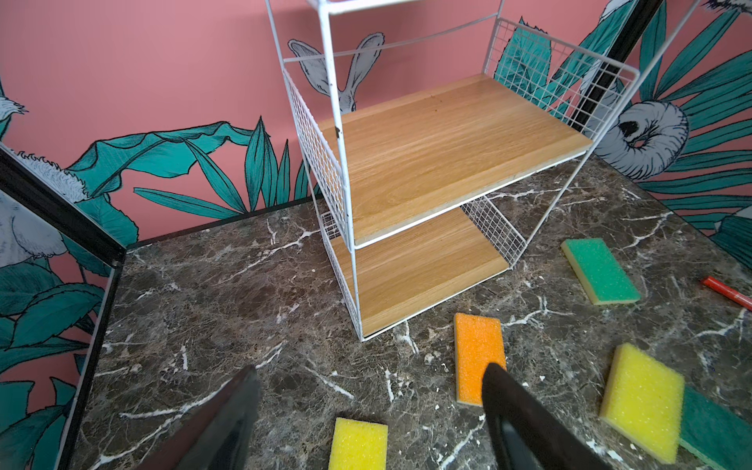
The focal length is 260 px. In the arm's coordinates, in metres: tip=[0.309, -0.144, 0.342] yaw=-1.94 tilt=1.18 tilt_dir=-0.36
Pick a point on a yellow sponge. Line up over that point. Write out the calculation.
Yellow sponge: pixel (358, 446)
Spot straight below the gripper: (371, 446)
Offset right in the image ≈ -0.015 m
Offset up in the image ≈ 0.001 m
Image right, in the arm's axes = (cos(yaw), sin(yaw)) = (cos(-1.94), sin(-1.94)) = (-0.361, -0.933)
Image up, in the arm's axes = (-sin(yaw), cos(yaw)) = (0.933, -0.361)
Move = offset right × image right + offset up × image up = -0.015 × (-0.361, -0.933) + 0.001 × (0.933, -0.361) = (0.006, 0.014) m
New position = tip + move = (0.309, -0.144) + (0.006, 0.014) = (0.315, -0.130) m
Distance to move = √(0.006² + 0.014²) = 0.015 m
Already lined up (within 0.02 m)? 0.015 < 0.02, so yes
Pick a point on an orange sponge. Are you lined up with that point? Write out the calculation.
Orange sponge: pixel (479, 343)
Spot straight below the gripper: (371, 446)
Offset right in the image ≈ 0.164 m
Offset up in the image ≈ 0.114 m
Image right, in the arm's axes = (cos(yaw), sin(yaw)) = (cos(-1.94), sin(-1.94)) = (-0.361, -0.933)
Image up, in the arm's axes = (-sin(yaw), cos(yaw)) = (0.933, -0.361)
Move = offset right × image right + offset up × image up = 0.164 × (-0.361, -0.933) + 0.114 × (0.933, -0.361) = (0.047, -0.194) m
New position = tip + move = (0.309, -0.144) + (0.047, -0.194) = (0.356, -0.338) m
Distance to move = √(0.047² + (-0.194)²) = 0.200 m
Lined up (within 0.02 m)? 0.200 ≥ 0.02, so no
